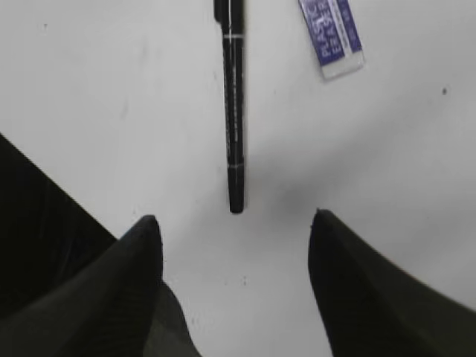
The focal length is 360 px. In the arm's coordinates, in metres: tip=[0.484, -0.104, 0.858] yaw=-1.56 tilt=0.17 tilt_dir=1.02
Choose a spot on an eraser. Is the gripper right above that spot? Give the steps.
Eraser: pixel (332, 33)
Spot straight below the gripper: (253, 164)
Gap right in the image ≈ 0.035 m
Gap up in the image ≈ 0.065 m
Image right, in the arm's axes = (cos(yaw), sin(yaw)) = (cos(-1.56), sin(-1.56)) = (0.011, -1.000)
Image up, in the arm's axes = (-sin(yaw), cos(yaw)) = (1.000, 0.011)
Move = gap right × image right + gap up × image up = 0.035 × (0.011, -1.000) + 0.065 × (1.000, 0.011) = (0.065, -0.034) m
Target = tip + move = (0.484, -0.104) + (0.065, -0.034) = (0.549, -0.138) m
Distance to move = √(0.065² + (-0.034)²) = 0.073 m
Lined up (within 0.02 m)? 0.073 ≥ 0.02, so no
